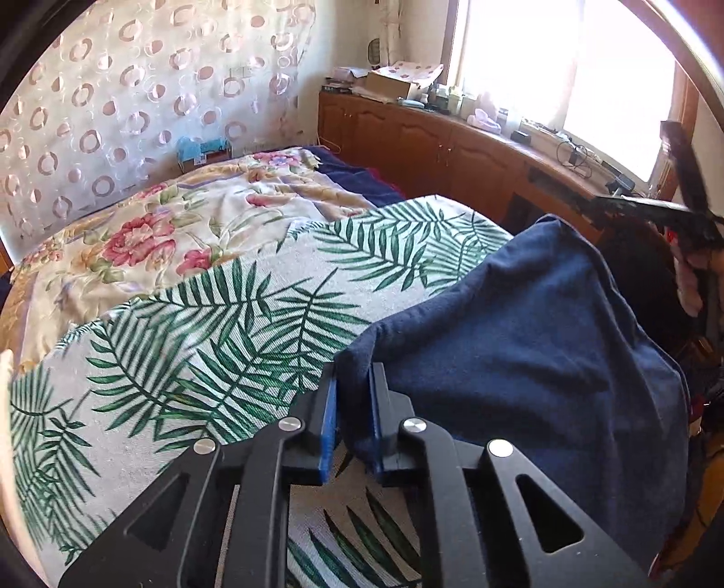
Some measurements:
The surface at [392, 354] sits 14.3 centimetres from the camera.
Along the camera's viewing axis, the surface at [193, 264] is 55.6 centimetres out.
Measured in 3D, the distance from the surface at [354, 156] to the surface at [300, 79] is 70.4 centimetres.
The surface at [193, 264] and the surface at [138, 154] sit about 132.3 centimetres from each other.
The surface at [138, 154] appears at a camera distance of 109.1 centimetres.
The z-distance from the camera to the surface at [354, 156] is 164.1 centimetres.
